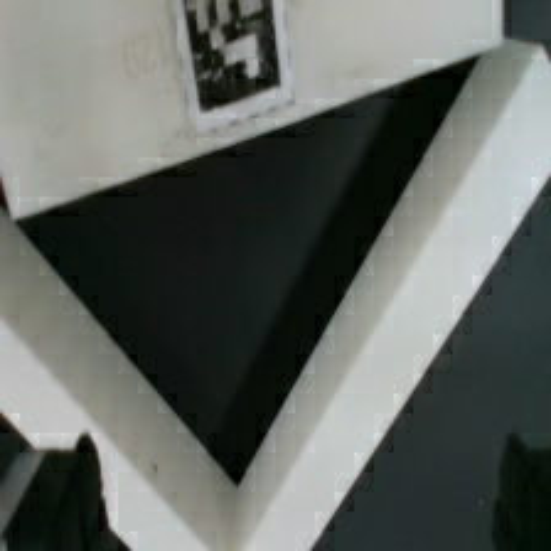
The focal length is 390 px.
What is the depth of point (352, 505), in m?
0.187
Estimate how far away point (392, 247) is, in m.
0.144
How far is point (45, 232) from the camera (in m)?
0.157
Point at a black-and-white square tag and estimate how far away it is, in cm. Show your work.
Position in the image: (234, 52)
Opposite edges: (184, 66), (287, 56)
Size in pixels = √((287 − 184)² + (66 − 56)²) = 103 px
Real size ≈ 2.4 cm
Depth = focal length × real size / size in pixels = 390 × 2.4 / 103 = 9.1 cm
